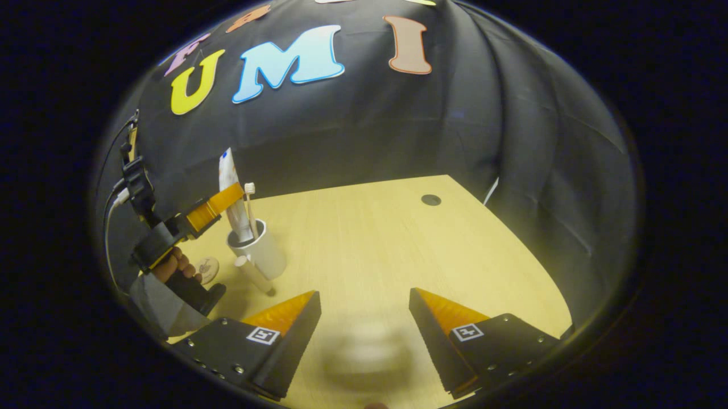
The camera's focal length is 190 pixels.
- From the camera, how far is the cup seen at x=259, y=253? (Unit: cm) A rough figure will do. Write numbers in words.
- Twenty-five centimetres
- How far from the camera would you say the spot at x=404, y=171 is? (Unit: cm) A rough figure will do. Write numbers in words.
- Fifty-nine centimetres
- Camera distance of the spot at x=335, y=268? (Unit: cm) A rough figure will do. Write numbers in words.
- Thirty-one centimetres
